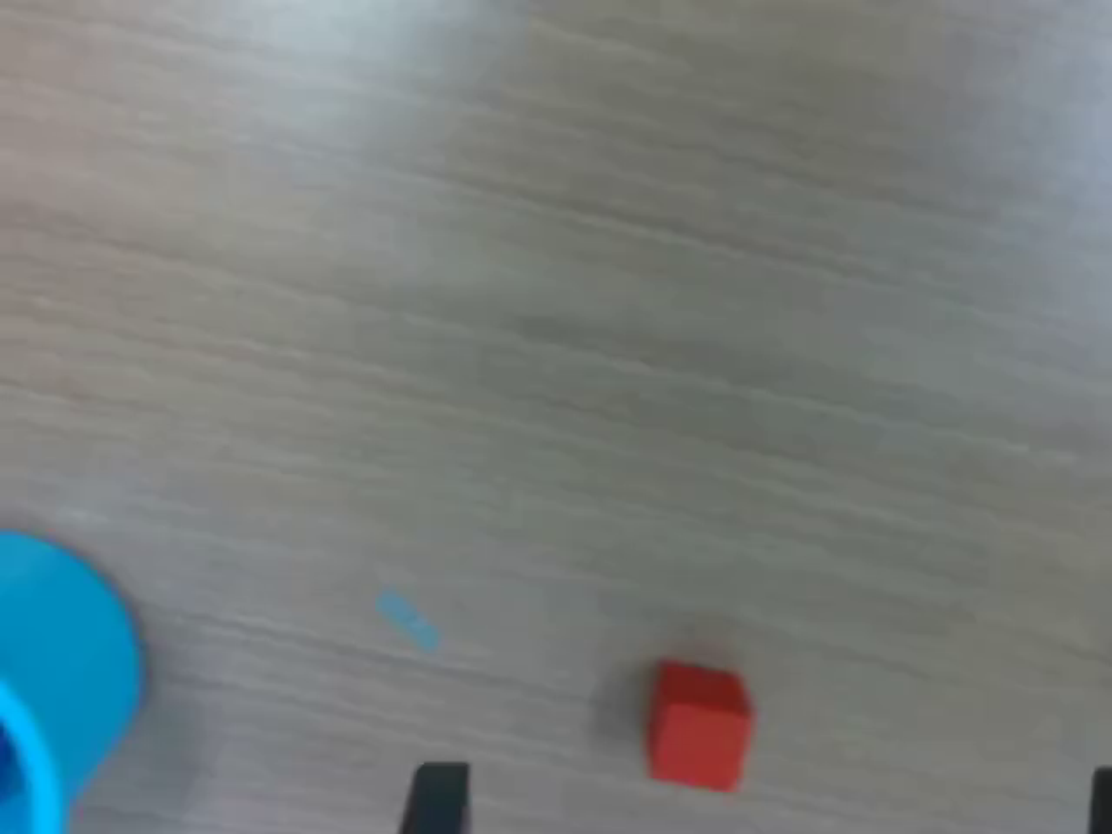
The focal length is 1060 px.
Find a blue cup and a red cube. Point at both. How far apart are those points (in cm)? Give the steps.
Blue cup: pixel (72, 655), depth ≈ 28.0 cm
Red cube: pixel (701, 730), depth ≈ 30.3 cm
Offset in the image plane ≈ 17.0 cm
Depth offset = 30.3 - 28.0 = 2.3 cm
Total distance = sqrt(offset in the image plane^2 + depth offset^2) = sqrt(17.0^2 + 2.3^2) = 17.2 cm
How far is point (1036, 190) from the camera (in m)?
0.287
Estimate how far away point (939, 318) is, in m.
0.297
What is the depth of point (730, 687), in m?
0.317
